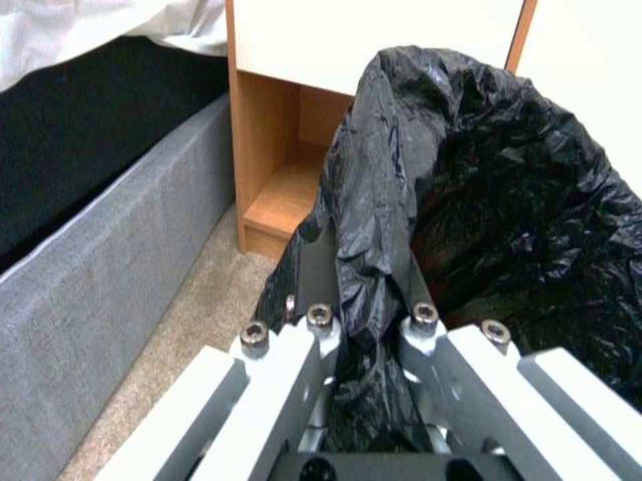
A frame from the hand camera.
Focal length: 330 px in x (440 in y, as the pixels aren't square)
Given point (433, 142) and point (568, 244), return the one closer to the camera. Point (433, 142) sits closer.
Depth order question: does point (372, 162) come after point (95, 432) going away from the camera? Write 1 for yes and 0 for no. 0
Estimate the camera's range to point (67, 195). Close to 37.9 cm.
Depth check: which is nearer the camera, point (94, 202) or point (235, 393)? Point (235, 393) is closer.
